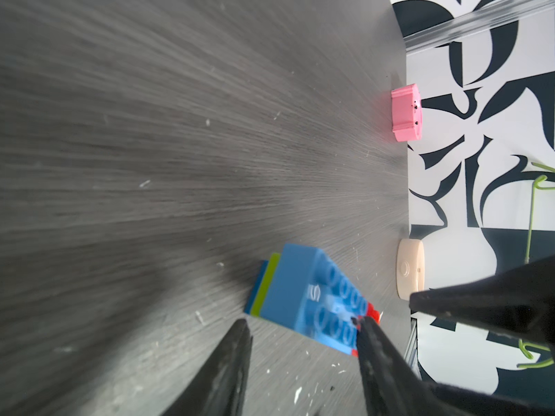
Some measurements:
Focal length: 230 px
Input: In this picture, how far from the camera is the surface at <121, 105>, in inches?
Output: 3.7 inches.
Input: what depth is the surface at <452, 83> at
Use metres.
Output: Close to 0.559 metres.
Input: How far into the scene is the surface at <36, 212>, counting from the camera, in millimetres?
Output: Looks like 78 millimetres.
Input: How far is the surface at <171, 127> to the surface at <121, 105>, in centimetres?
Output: roughly 1.9 centimetres
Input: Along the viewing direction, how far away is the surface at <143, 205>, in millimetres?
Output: It's roughly 100 millimetres from the lens.
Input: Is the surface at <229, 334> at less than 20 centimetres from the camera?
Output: yes
